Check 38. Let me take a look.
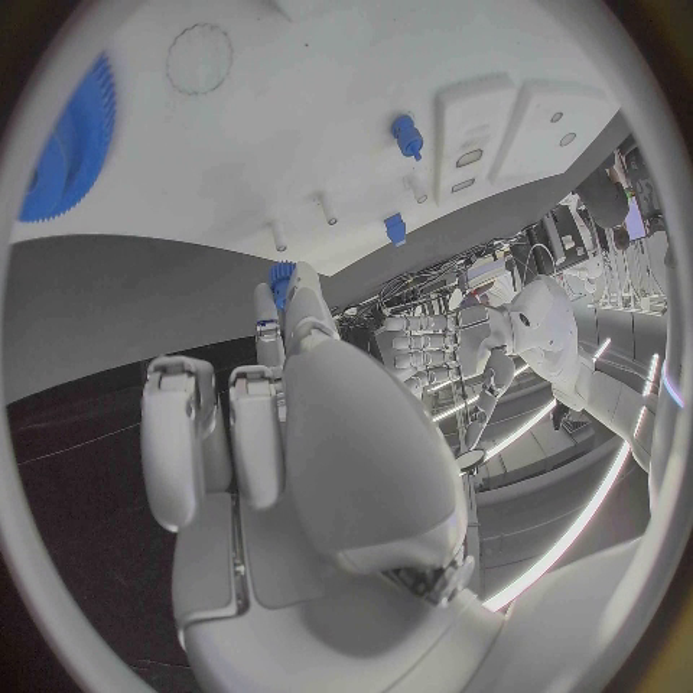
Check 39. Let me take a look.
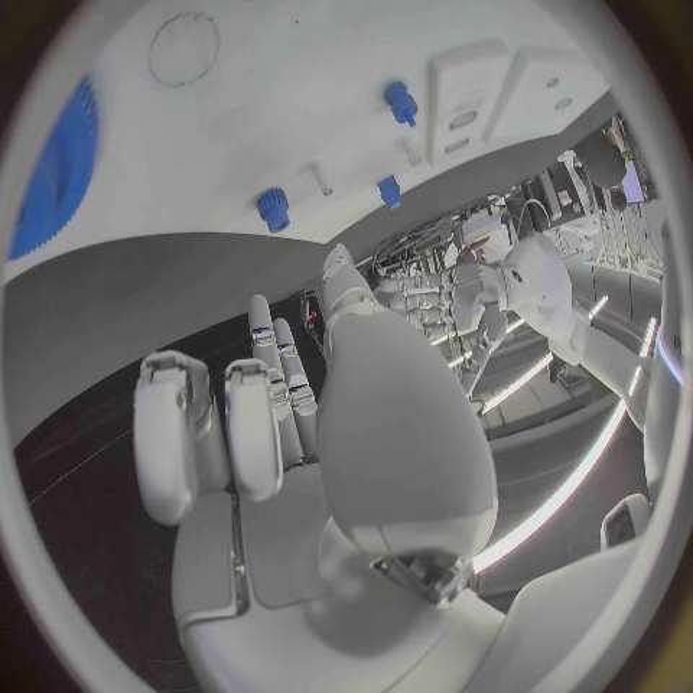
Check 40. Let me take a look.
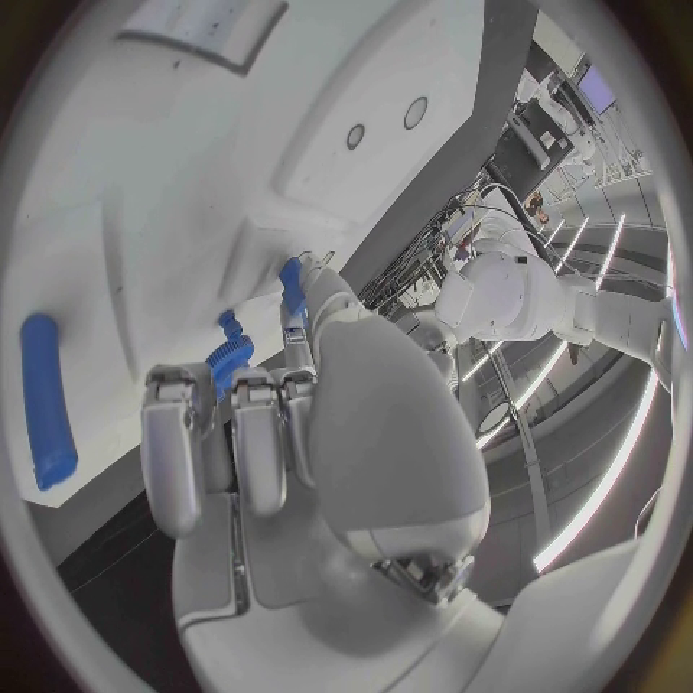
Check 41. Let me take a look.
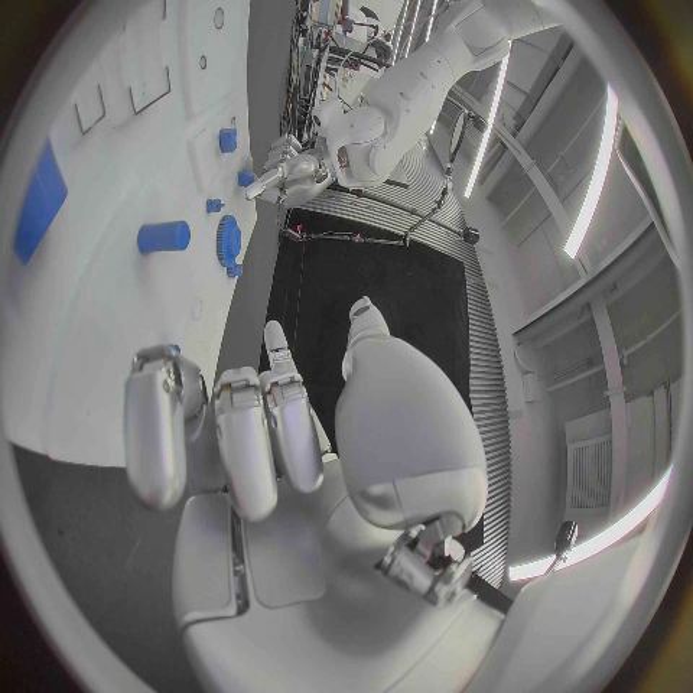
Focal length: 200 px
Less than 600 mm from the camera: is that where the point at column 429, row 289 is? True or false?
False
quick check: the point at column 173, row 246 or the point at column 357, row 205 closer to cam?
The point at column 173, row 246
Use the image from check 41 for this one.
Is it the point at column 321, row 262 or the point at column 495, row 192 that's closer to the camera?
The point at column 321, row 262
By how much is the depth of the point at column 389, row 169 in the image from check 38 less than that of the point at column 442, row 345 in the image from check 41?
998 mm
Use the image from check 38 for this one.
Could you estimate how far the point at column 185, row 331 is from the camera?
229 mm
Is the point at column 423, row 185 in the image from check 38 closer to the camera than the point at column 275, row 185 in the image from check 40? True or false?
False
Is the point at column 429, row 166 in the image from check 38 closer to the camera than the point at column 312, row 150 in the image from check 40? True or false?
False
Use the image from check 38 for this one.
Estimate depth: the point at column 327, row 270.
260 mm
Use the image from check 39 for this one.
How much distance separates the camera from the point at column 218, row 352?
626 mm
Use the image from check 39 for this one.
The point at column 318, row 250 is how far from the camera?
299 mm
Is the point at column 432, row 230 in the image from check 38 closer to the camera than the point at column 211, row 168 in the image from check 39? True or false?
False
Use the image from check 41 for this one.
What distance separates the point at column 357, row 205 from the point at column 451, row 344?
926 mm
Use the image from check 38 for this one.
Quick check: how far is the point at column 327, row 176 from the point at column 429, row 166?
83 mm
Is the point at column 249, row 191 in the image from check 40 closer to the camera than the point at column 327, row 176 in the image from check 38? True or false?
True
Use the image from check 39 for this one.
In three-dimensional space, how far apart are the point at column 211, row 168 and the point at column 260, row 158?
27 mm
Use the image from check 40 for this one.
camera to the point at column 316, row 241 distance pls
141 mm
